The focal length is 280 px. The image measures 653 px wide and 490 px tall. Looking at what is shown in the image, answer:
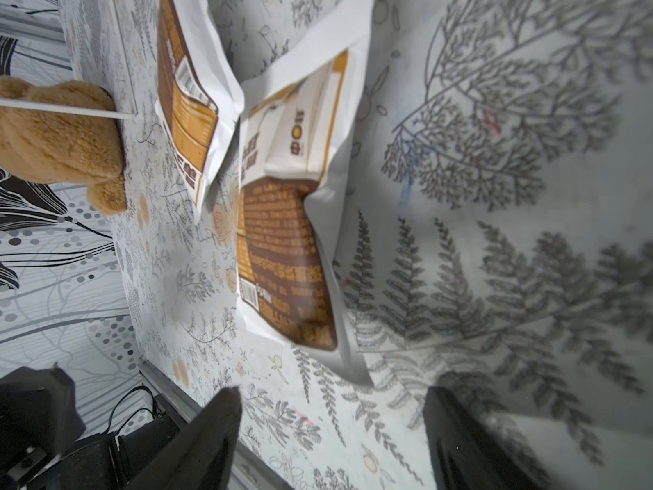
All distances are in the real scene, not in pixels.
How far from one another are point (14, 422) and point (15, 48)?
781 millimetres

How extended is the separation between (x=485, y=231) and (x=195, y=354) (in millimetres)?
317

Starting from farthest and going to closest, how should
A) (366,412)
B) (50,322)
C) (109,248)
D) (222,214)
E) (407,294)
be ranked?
(109,248), (50,322), (222,214), (366,412), (407,294)

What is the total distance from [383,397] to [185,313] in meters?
0.263

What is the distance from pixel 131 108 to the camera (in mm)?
319

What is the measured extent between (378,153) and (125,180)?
1.467 feet

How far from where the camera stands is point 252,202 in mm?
104

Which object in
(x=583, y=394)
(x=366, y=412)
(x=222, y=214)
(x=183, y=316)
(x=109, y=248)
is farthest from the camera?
(x=109, y=248)

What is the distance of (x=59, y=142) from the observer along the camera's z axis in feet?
1.056

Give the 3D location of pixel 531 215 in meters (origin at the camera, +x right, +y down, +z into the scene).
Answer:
(0.051, -0.007, 0.068)

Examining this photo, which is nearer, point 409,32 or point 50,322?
point 409,32

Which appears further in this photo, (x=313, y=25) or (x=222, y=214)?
(x=222, y=214)

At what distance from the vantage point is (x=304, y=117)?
8.4cm

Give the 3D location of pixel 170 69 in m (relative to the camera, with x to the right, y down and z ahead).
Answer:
(-0.077, -0.080, 0.137)

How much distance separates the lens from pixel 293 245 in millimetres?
86

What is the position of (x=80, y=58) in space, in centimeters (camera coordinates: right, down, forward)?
(-44.0, -31.2, 50.2)

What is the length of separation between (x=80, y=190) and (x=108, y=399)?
1.487ft

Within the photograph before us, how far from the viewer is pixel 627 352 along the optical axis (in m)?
0.059

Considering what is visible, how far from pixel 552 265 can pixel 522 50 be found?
0.048m

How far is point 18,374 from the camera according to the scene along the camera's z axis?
190mm

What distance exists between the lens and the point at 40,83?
61.9 cm

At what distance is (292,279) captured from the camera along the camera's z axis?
0.295 feet

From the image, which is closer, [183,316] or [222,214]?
[222,214]
